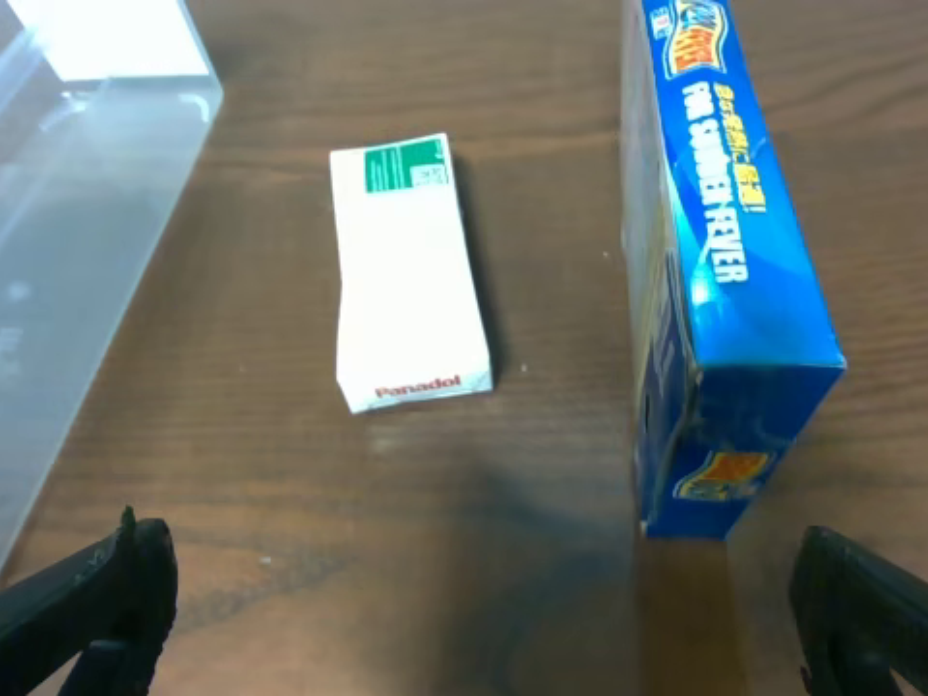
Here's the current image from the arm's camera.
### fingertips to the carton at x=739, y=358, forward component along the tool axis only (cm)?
2.5 cm.

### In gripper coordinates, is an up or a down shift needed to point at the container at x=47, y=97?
Up.

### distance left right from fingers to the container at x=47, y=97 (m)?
0.185 m left.

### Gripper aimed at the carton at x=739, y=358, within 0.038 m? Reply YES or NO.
NO.

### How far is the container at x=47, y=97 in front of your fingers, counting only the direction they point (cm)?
21.0 cm.

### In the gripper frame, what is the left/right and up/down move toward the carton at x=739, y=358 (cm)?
4.4 cm right and 2.4 cm up.

